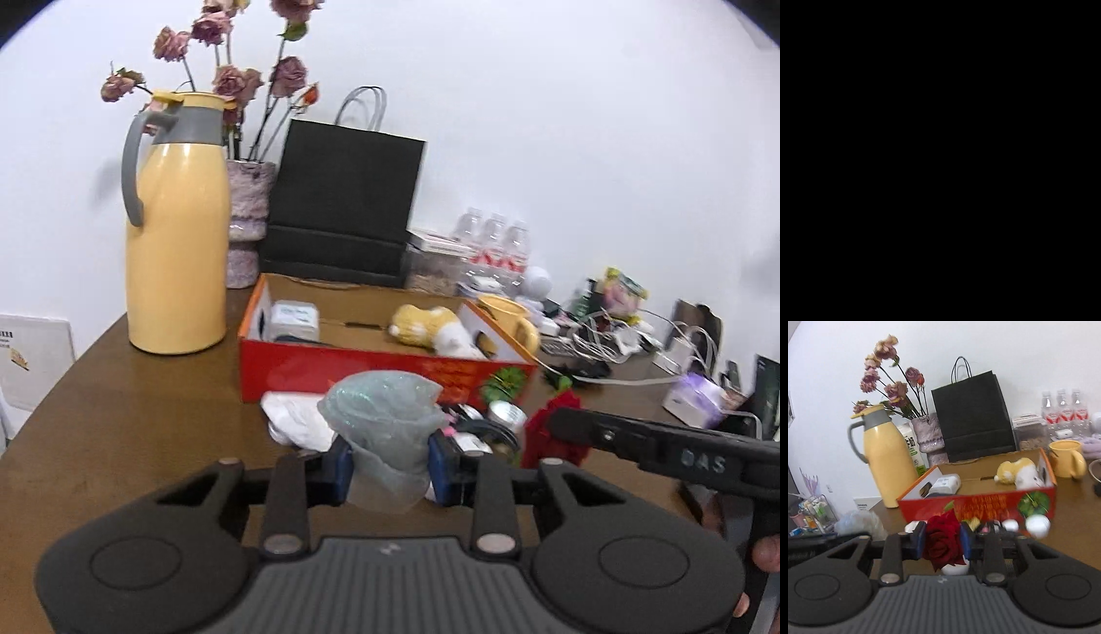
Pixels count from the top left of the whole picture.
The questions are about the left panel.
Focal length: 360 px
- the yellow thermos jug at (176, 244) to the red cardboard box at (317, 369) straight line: 0.213 m.
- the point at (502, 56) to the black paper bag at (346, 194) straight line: 0.505 m.
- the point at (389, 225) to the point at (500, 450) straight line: 0.445 m.
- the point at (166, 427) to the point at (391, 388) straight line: 0.248 m.
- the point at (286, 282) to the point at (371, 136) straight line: 0.302 m.
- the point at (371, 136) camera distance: 0.550 m.
